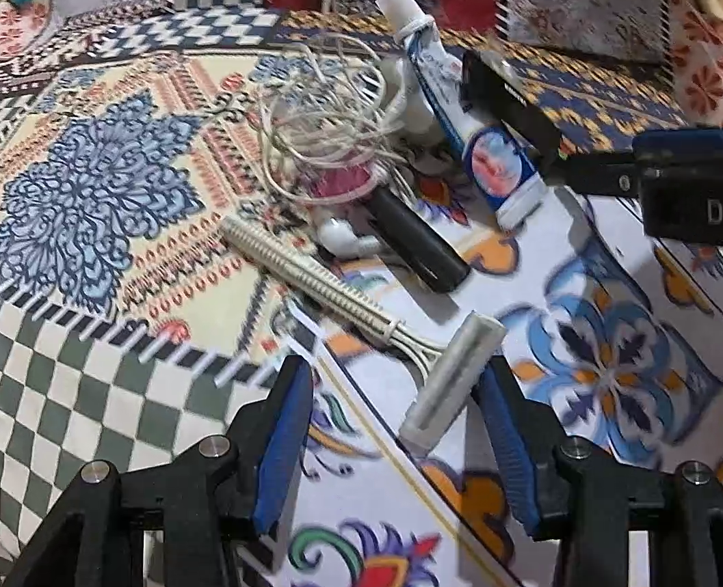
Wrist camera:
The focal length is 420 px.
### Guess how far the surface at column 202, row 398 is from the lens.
roughly 125 millimeters

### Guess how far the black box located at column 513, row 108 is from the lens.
roughly 143 millimeters

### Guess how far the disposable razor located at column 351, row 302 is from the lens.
roughly 136 millimeters

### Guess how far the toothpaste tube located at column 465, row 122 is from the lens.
roughly 141 millimeters

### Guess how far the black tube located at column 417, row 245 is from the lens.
roughly 134 millimeters

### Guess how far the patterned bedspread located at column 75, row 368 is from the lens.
roughly 127 millimeters

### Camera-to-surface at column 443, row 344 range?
roughly 134 millimeters

